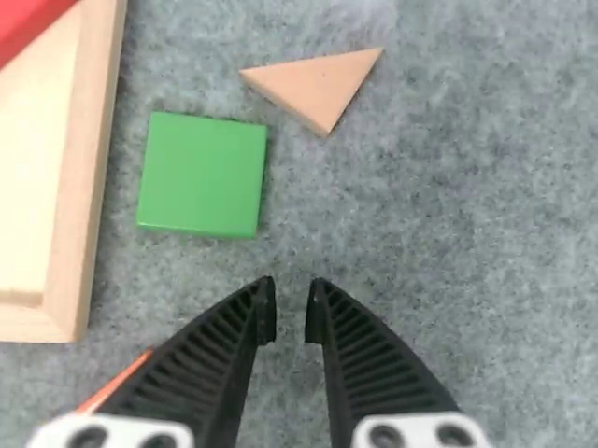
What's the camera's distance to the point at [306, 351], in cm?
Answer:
13.1
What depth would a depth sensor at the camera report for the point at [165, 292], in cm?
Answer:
12.7
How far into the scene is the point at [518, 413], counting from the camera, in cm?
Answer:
13.8
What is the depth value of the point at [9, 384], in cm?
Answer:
12.0
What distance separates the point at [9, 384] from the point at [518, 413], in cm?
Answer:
15.6
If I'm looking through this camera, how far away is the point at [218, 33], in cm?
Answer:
13.5
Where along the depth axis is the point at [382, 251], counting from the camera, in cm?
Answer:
13.6
